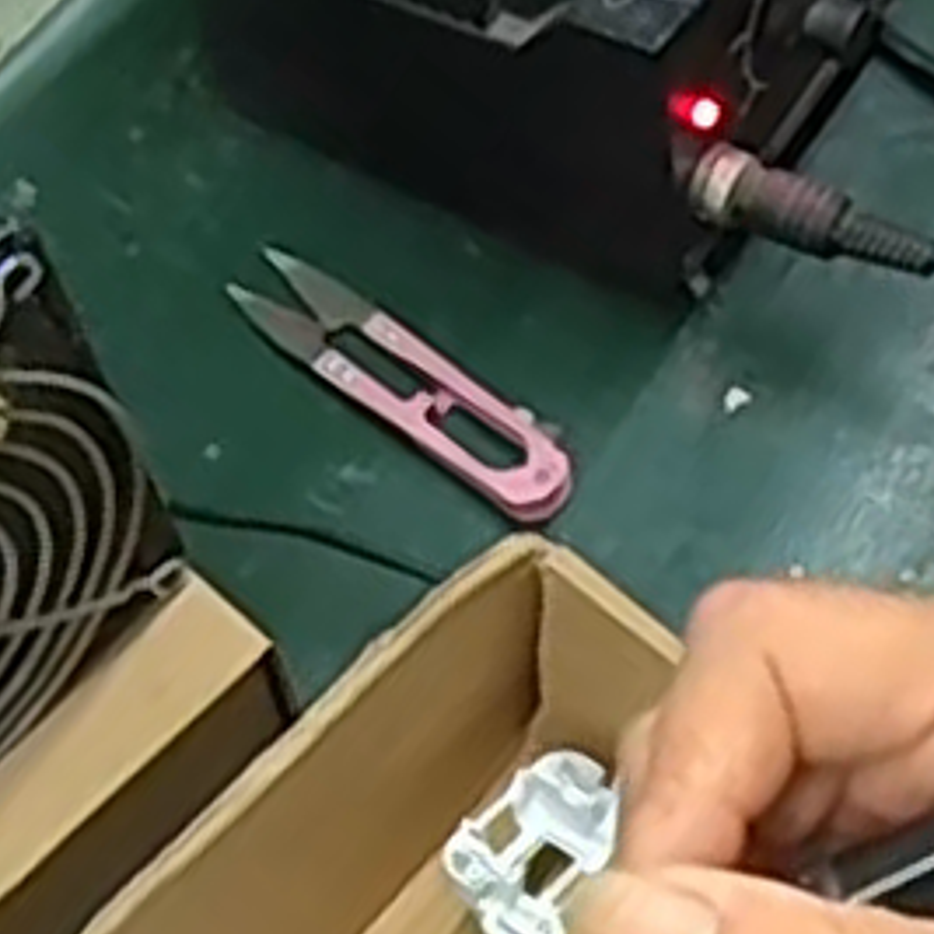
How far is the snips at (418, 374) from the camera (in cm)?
48.9
